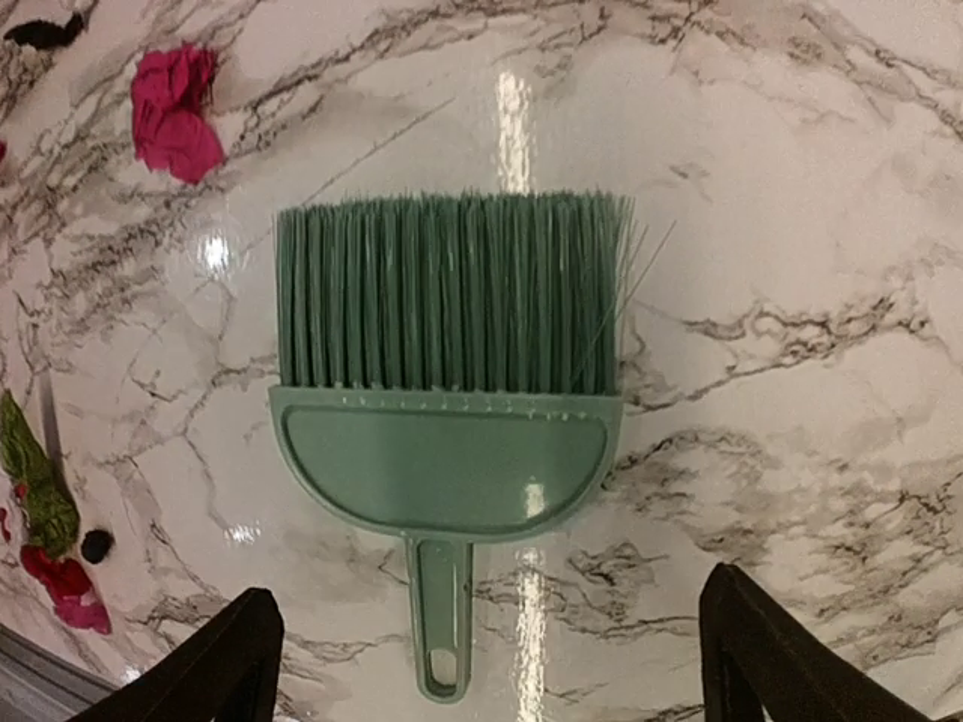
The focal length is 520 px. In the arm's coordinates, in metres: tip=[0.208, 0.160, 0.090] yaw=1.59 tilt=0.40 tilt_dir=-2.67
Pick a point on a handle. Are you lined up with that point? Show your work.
Handle: at (440, 564)
Spot straight below the gripper: (513, 491)
Offset right in the picture ≈ -0.027 m
Offset up in the picture ≈ -0.031 m
Picture right, in the arm's axes = (cos(yaw), sin(yaw)) = (cos(1.59), sin(1.59)) = (-0.019, 1.000)
Picture up, in the arm's axes = (-sin(yaw), cos(yaw)) = (-1.000, -0.019)
Move = offset right × picture right + offset up × picture up = -0.027 × (-0.019, 1.000) + (-0.031) × (-1.000, -0.019) = (0.032, -0.026) m
New position = tip + move = (0.208, 0.160) + (0.032, -0.026) = (0.240, 0.134) m
Length of the move = √(0.032² + (-0.026)²) = 0.041 m
Lined up (within 0.02 m)? 0.041 ≥ 0.02, so no
